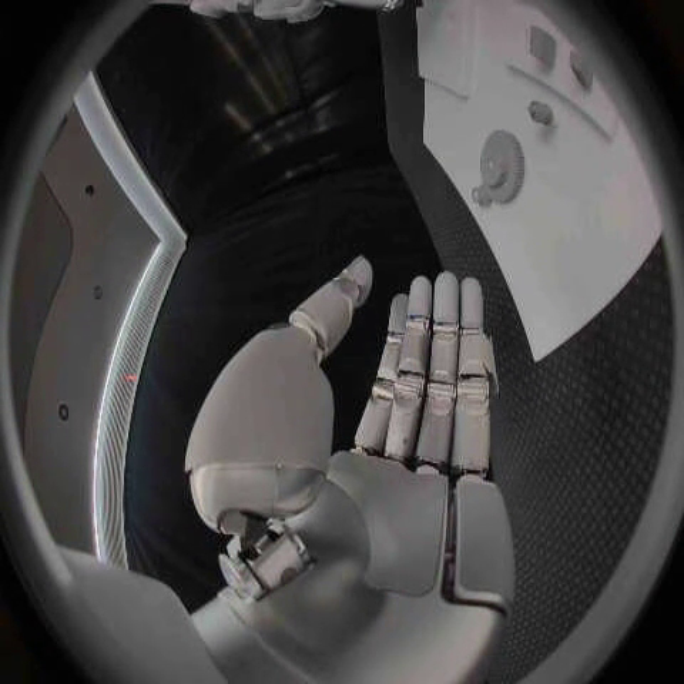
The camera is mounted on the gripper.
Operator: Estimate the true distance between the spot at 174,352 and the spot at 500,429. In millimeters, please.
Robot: 1489 mm
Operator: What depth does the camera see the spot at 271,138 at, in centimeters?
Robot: 92.4 cm
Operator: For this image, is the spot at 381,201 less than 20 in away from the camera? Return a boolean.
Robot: false
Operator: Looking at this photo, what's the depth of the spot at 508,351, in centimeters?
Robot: 19.1 cm
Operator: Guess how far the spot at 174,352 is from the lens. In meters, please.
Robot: 0.942 m
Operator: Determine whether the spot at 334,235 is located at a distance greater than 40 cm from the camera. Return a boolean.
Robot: true
